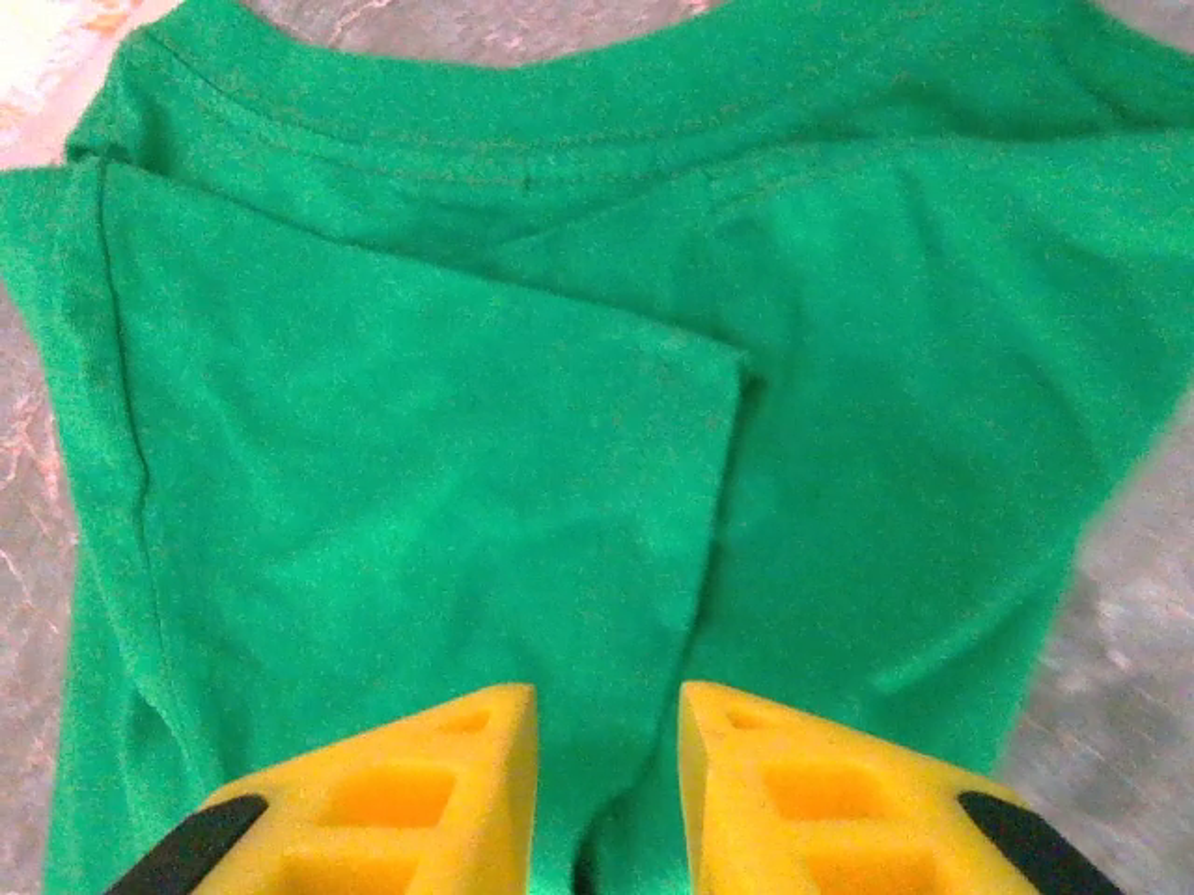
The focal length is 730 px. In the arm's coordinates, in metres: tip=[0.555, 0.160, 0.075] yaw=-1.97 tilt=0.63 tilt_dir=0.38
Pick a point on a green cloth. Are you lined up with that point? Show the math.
Green cloth: pixel (735, 345)
Going straight down, the gripper lands at: (720, 627)
Offset right in the image ≈ 0.003 m
Offset up in the image ≈ 0.051 m
Image right, in the arm's axes = (cos(yaw), sin(yaw)) = (cos(-1.97), sin(-1.97)) = (-0.389, -0.921)
Image up, in the arm's axes = (-sin(yaw), cos(yaw)) = (0.921, -0.389)
Move = offset right × image right + offset up × image up = 0.003 × (-0.389, -0.921) + 0.051 × (0.921, -0.389) = (0.046, -0.023) m
New position = tip + move = (0.555, 0.160) + (0.046, -0.023) = (0.601, 0.137) m
Distance to move = √(0.046² + (-0.023)²) = 0.051 m
Lined up (within 0.02 m)? 0.051 ≥ 0.02, so no
